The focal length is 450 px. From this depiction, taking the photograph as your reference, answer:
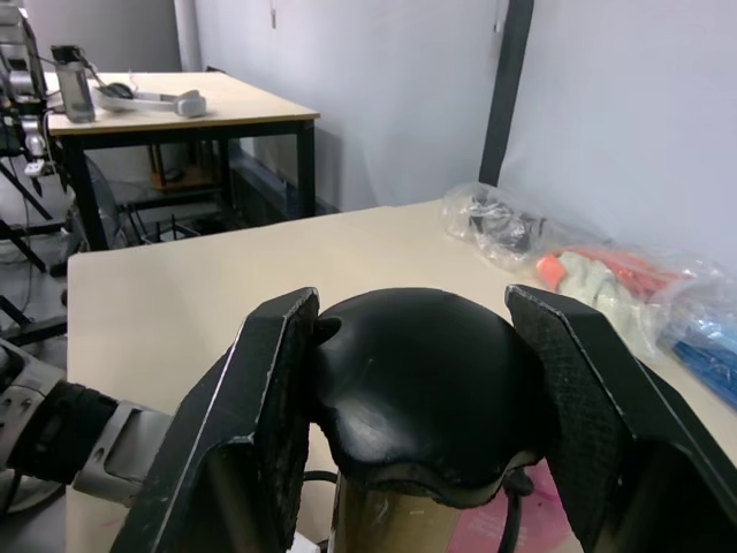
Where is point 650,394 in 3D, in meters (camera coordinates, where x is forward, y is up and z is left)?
(0.061, -0.017, -0.039)

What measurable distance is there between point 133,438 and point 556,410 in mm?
322

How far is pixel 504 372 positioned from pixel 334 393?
0.03 m

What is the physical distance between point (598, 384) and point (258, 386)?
0.05 meters

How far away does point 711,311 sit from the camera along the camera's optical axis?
566 millimetres

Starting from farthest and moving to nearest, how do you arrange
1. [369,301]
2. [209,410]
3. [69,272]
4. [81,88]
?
1. [81,88]
2. [69,272]
3. [369,301]
4. [209,410]

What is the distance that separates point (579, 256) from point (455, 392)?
0.69 m

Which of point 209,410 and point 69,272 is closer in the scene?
point 209,410

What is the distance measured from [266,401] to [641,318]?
2.005 feet

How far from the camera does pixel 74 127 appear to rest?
126.8cm

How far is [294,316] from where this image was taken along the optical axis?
80 millimetres

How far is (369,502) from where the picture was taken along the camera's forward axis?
0.09 m

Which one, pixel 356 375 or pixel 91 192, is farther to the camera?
pixel 91 192

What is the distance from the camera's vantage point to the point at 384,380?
73mm

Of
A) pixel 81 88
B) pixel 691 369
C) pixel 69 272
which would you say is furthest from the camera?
pixel 81 88

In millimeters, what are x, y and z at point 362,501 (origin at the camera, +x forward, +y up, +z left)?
(94, -48, 1)

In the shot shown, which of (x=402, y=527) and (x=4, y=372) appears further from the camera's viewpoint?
(x=4, y=372)

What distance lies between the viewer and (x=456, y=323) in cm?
8.3

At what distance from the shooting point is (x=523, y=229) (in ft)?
2.48

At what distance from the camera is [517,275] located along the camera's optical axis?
2.391 ft

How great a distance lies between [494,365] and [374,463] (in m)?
0.03

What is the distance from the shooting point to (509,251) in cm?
75.2

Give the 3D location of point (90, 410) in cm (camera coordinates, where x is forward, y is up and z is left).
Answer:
(30.4, -9.3, 19.0)
